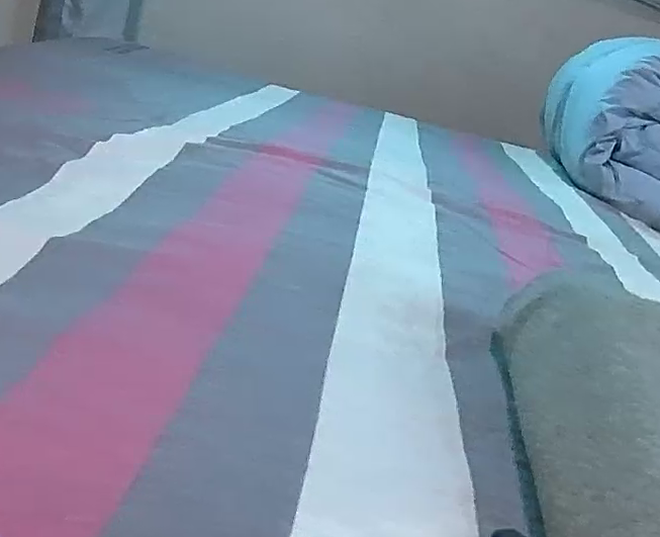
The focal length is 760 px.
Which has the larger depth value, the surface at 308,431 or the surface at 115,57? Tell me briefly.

The surface at 115,57 is deeper.

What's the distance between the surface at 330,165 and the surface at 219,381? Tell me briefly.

The distance is about 413 millimeters.

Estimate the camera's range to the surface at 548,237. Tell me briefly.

I'd say 607 millimeters.

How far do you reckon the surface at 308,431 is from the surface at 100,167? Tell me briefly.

~313 millimeters

